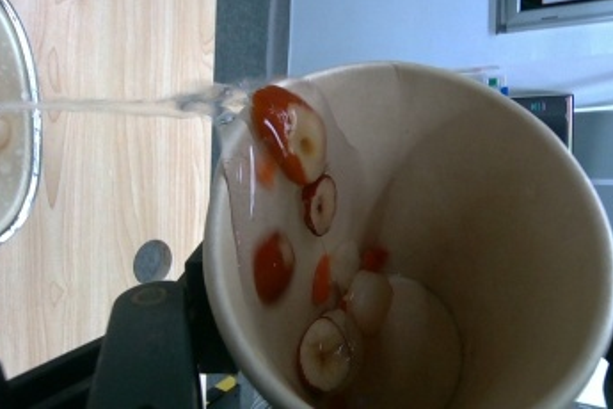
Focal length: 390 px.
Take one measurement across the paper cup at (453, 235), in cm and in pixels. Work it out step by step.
Real size ≈ 7.9 cm
Edges: (205, 235), (612, 235)
Size in the image = 612 − 205 = 407 px
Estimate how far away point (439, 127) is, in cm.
11.1
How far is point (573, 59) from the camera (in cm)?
130.4
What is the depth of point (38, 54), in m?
0.308
